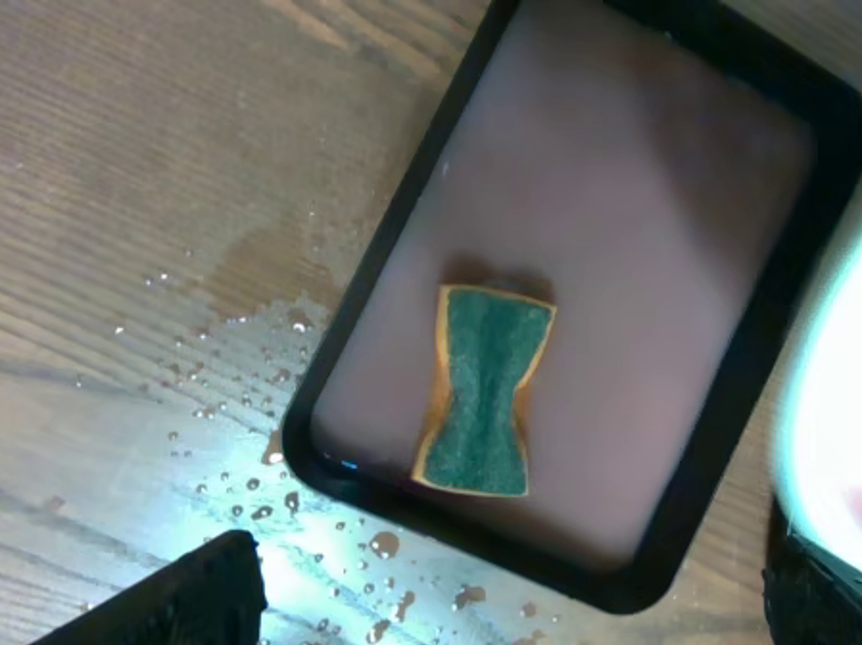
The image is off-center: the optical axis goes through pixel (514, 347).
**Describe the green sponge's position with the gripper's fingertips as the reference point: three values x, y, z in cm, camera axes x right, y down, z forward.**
(-1.0, -4.1, 18.3)

